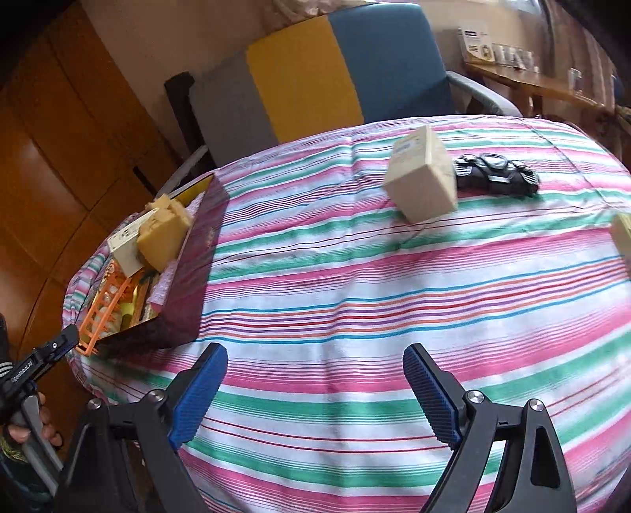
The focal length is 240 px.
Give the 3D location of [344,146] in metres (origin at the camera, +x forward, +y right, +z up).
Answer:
(0.345, 0.047, 0.208)

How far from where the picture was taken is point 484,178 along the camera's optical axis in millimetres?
192

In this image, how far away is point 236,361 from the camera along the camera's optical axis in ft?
0.611

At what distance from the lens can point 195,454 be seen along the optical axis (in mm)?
142

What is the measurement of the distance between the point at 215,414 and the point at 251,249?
179mm

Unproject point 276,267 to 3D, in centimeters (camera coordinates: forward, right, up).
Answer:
(23.8, -3.8, 0.9)

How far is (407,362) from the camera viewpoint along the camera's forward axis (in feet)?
0.351

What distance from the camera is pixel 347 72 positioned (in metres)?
0.643

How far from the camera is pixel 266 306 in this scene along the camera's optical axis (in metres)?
0.212

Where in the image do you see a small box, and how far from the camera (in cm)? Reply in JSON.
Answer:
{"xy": [423, 182], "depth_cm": 16.8}

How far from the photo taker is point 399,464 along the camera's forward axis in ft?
0.336

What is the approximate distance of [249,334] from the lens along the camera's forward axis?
199 mm

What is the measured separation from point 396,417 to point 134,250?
0.333 meters

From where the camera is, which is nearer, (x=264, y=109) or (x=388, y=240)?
(x=388, y=240)

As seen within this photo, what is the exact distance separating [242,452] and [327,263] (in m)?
0.173

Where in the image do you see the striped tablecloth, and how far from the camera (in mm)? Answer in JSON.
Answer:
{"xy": [316, 276], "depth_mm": 214}

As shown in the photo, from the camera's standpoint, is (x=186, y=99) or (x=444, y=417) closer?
(x=444, y=417)

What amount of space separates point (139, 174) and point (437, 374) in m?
1.580

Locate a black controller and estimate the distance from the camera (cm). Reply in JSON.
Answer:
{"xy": [496, 176], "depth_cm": 18.3}

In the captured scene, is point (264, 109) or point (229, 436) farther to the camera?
point (264, 109)
